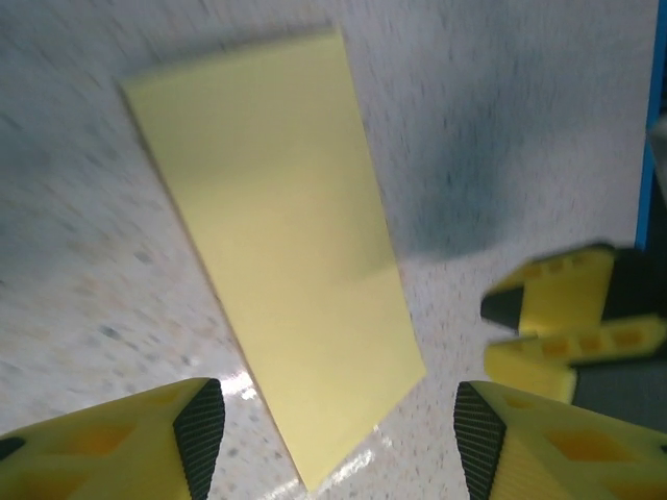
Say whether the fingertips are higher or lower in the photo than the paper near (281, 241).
lower
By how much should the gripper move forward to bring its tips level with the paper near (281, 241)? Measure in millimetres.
86 mm
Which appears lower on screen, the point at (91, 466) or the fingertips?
the point at (91, 466)
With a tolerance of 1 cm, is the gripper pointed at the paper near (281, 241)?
no
